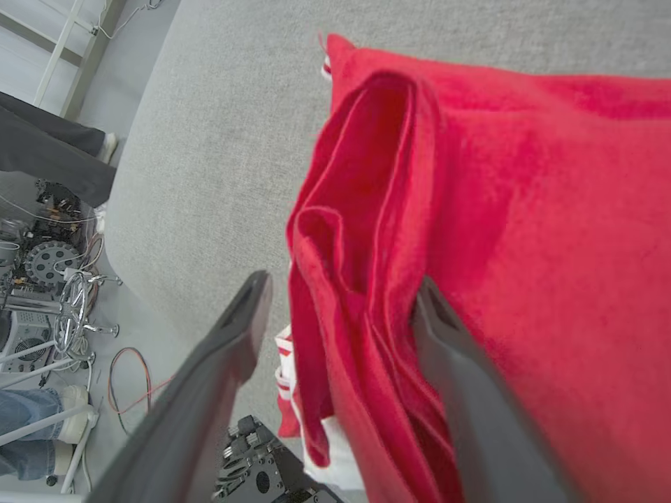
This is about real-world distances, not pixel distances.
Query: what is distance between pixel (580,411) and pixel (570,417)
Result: about 0.3 centimeters
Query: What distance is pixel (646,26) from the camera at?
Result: about 10.5 centimeters
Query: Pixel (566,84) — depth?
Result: about 10.8 centimeters
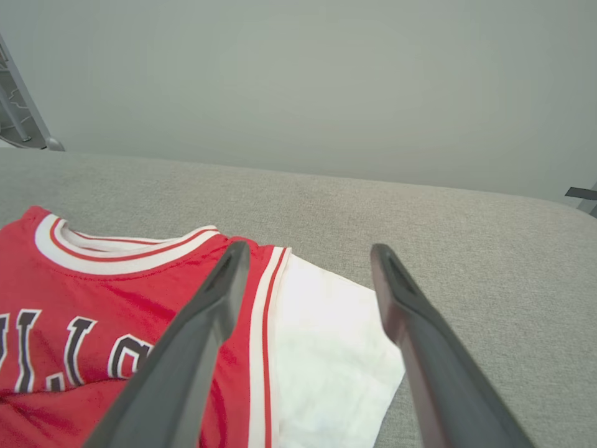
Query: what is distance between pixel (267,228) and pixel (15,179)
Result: about 32.3 centimeters
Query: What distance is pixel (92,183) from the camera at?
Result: about 35.4 centimeters
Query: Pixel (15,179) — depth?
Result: about 35.8 centimeters
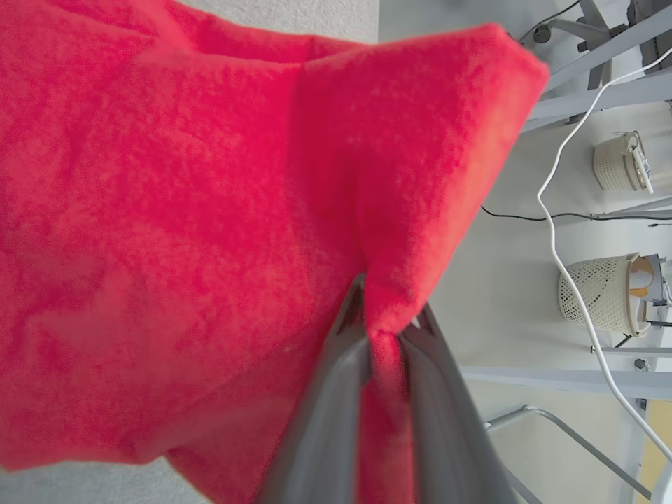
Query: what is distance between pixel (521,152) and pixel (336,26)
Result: about 108.8 centimeters
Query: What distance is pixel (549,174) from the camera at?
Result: about 120.0 centimeters
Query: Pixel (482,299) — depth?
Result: about 93.7 centimeters
